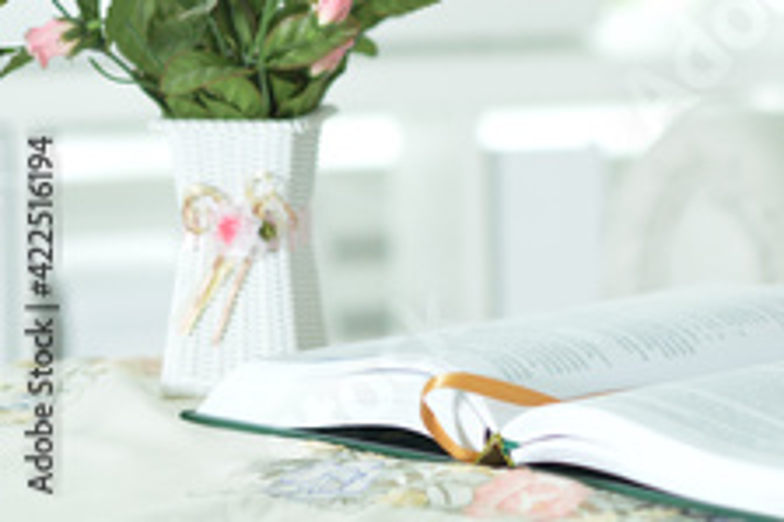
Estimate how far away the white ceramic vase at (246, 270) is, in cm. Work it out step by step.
Edge pixels: (202, 120), (201, 395)
Actual size ≈ 12.0 cm
Size in pixels = sqrt((202 - 201)^2 + (395 - 120)^2) = 275 px
Focal length ≈ 5600 px
Depth = focal length * actual size / size in pixels = 5600 * 12.0 / 275 = 244.4 cm
